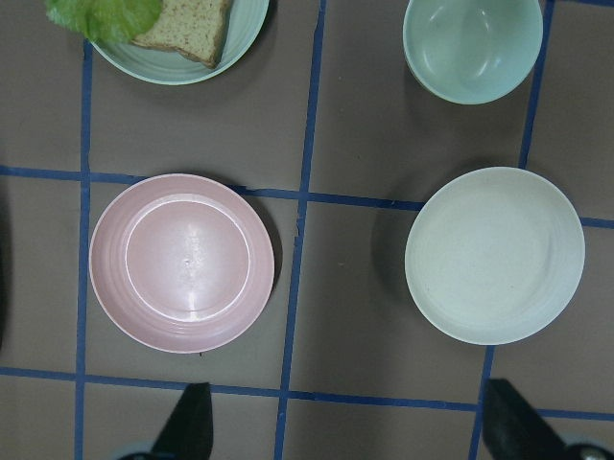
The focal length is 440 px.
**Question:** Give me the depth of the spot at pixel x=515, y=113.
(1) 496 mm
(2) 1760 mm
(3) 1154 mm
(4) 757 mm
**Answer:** 1

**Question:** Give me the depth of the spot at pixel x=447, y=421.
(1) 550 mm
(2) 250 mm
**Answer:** 1

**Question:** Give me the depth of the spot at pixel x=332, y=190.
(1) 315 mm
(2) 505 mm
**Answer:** 2

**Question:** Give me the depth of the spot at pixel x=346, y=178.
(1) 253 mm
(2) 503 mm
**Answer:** 2

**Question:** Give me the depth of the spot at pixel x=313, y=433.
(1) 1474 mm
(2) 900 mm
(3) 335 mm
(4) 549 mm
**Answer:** 4

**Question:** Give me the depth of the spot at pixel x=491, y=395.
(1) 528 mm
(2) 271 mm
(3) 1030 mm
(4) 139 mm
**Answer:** 4

